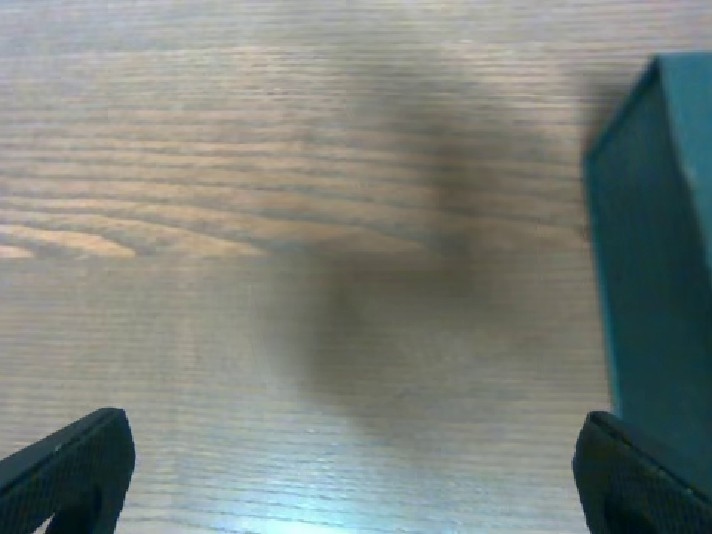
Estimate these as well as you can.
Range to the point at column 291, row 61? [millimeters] 297 mm.
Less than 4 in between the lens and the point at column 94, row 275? No.
